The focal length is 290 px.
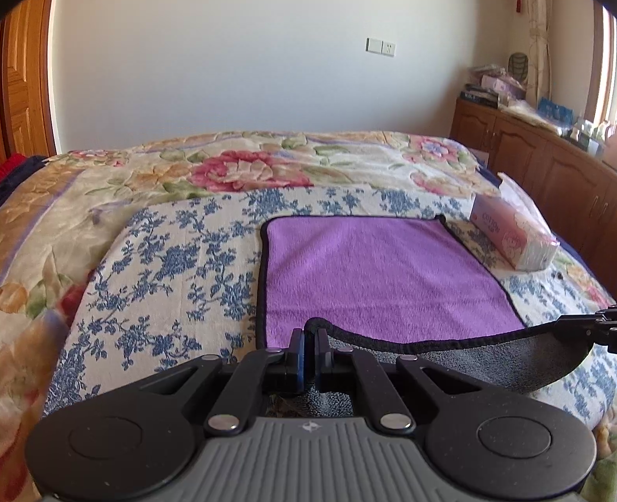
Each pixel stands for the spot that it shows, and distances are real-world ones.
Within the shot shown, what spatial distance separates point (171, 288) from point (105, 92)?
158.1cm

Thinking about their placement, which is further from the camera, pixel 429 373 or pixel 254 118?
pixel 254 118

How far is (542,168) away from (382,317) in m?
1.322

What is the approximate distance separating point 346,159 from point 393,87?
108.6 centimetres

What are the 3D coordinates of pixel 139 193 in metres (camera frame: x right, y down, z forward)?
(-0.332, -0.118, 0.497)

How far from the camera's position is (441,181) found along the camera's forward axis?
0.656m

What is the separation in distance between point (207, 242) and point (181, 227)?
5.8 centimetres

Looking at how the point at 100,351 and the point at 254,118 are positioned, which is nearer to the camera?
the point at 100,351

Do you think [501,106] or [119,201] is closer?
[119,201]

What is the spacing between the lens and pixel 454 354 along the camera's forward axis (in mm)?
186

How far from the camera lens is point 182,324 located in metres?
0.234

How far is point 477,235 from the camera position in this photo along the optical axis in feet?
1.384

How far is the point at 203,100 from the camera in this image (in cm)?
131.7

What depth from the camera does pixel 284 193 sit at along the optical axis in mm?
469

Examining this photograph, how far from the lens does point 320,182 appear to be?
591 millimetres

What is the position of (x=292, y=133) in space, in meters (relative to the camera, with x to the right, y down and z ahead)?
(-0.048, -0.343, 0.803)

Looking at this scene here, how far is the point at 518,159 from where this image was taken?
1.121 m

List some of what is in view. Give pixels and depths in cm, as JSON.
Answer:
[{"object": "purple towel", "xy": [379, 272], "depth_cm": 31.1}, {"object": "pink tissue pack", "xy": [512, 236], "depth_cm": 35.1}, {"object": "blue-flowered cloth", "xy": [172, 264], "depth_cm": 30.3}, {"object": "floral bedspread", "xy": [231, 170], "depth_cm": 61.0}, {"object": "grey underside", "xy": [504, 362], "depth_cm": 17.1}]
